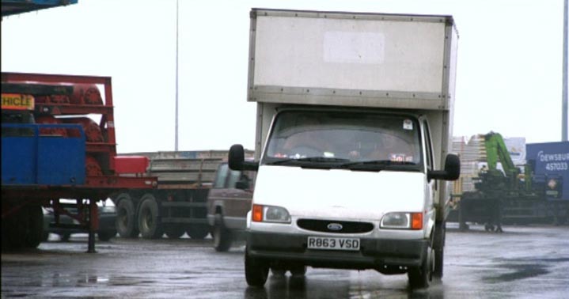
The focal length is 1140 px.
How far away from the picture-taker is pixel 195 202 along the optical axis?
1123 inches

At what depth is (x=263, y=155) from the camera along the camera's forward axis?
12000 millimetres

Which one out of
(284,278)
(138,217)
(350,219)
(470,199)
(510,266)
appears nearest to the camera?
(350,219)

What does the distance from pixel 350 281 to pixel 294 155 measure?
2478 millimetres

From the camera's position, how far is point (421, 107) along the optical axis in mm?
12172

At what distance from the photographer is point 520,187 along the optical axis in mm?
44125

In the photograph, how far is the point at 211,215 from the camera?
23.4 meters

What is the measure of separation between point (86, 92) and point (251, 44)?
7.80 metres

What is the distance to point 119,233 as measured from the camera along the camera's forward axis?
98.9 ft

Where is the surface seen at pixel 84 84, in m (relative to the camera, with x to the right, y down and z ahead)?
(-3.44, -1.12, 19.56)

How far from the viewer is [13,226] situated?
1994cm

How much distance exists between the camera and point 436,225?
14031mm

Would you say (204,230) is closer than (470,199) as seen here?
Yes

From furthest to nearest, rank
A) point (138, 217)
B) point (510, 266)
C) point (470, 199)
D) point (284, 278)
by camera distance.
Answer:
point (470, 199), point (138, 217), point (510, 266), point (284, 278)

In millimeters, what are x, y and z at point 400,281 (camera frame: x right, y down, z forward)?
(1435, 1637, 14125)

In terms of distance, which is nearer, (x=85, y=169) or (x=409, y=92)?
(x=409, y=92)

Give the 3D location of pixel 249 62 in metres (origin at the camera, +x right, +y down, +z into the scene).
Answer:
(-0.38, -0.95, 12.39)

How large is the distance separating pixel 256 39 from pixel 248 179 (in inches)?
380

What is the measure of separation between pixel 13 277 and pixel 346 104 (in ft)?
15.0

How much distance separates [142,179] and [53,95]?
7.21ft

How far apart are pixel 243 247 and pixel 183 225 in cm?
319

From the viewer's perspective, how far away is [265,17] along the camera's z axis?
12.3 meters

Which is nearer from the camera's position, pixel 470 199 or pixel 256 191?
pixel 256 191
